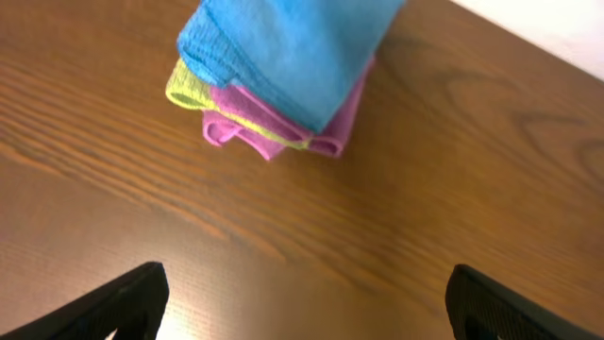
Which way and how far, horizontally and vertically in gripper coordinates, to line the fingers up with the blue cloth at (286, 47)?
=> Go 1.3 cm to the left and 5.4 cm up.
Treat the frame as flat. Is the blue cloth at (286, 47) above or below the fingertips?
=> The blue cloth at (286, 47) appears above the fingertips in the frame.
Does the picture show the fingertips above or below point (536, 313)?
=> The fingertips appear above point (536, 313) in the picture.
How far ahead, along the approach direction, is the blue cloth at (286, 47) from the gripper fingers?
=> Roughly 16.6 cm ahead of the tips.
